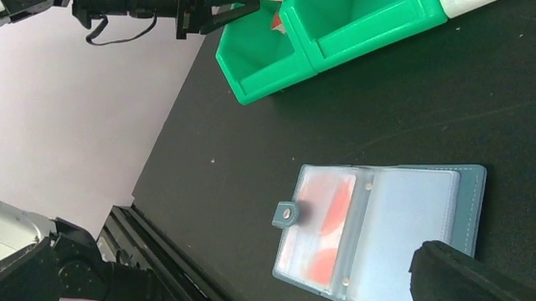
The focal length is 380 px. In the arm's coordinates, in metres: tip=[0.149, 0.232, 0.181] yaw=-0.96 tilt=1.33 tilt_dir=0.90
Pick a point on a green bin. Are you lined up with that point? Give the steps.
Green bin: at (322, 22)
Spot straight below the gripper: below the image
Gap right in the image: about -0.022 m
Gap up in the image: about 0.282 m
Image right, in the arm's axes = (cos(yaw), sin(yaw)) = (cos(-0.96), sin(-0.96)) = (0.574, -0.819)
Image up, in the arm's axes = (-sin(yaw), cos(yaw)) = (0.819, 0.574)
Move = gap right * image right + gap up * image up = -0.022 * (0.574, -0.819) + 0.282 * (0.819, 0.574) = (0.218, 0.180) m
Goal = tip + move = (0.149, 0.232) + (0.218, 0.180) = (0.367, 0.412) m
Length of the move = sqrt(0.218^2 + 0.180^2) = 0.283 m
Lined up (within 0.02 m)? 0.283 >= 0.02, so no
